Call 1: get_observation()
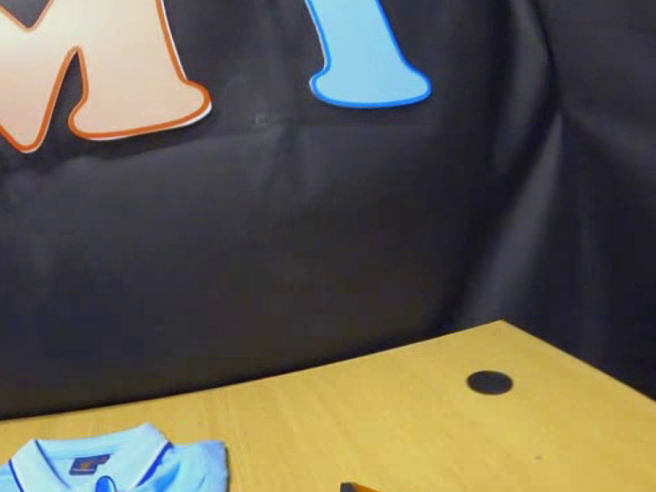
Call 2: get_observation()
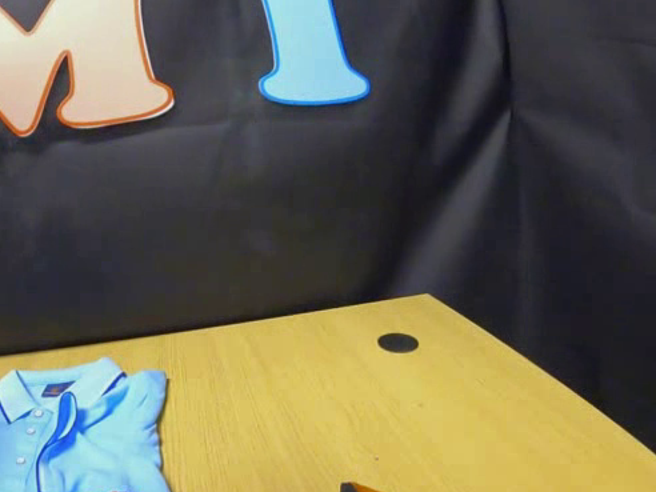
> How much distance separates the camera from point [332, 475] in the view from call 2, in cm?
29.4cm
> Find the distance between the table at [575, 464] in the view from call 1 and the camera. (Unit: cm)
27.6cm
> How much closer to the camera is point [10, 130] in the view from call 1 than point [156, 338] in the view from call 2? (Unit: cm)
21.2cm
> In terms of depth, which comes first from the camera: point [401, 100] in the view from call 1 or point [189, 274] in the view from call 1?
point [189, 274] in the view from call 1
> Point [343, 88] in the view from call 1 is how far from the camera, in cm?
47.4cm
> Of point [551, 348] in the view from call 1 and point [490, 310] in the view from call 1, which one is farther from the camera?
point [490, 310] in the view from call 1
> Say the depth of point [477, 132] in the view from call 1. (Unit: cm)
56.2cm
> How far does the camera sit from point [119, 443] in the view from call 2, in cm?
30.3cm
